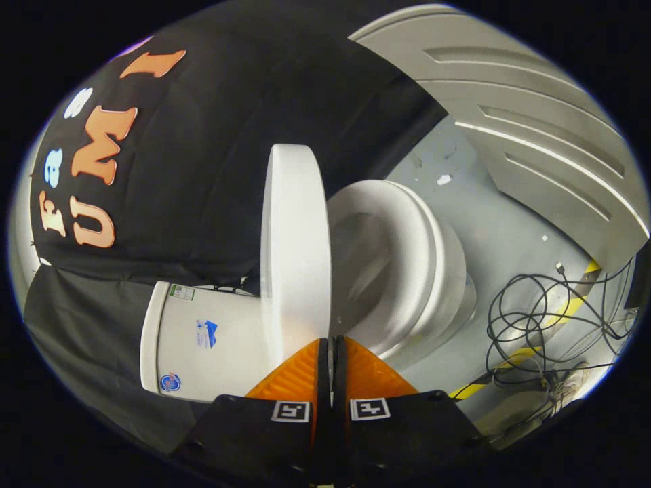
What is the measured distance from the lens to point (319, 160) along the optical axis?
0.849 m

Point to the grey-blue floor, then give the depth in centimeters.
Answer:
[500, 230], 35.5 centimeters

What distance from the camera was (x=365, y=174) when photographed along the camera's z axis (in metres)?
0.964

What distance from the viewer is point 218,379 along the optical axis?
1.056 ft

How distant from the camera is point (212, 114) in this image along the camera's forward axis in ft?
1.880

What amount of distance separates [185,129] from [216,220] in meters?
0.492

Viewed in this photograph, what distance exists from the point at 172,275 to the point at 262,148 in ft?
3.048

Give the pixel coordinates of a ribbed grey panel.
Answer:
(527, 135)

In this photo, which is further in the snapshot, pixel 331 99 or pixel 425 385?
pixel 331 99

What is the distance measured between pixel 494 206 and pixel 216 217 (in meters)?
1.000

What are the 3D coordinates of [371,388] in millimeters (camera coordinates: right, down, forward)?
(20, 74, 78)

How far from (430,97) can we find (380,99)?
0.845 feet

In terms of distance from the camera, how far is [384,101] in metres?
0.691

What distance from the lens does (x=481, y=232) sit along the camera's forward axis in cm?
39.4

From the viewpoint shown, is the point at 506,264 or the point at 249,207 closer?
the point at 506,264

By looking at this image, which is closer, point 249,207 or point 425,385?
point 425,385

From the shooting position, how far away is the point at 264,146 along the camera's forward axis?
0.737 m

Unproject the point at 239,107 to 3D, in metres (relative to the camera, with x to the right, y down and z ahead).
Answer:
(-0.300, -0.549, 0.589)

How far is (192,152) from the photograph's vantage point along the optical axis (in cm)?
64.9
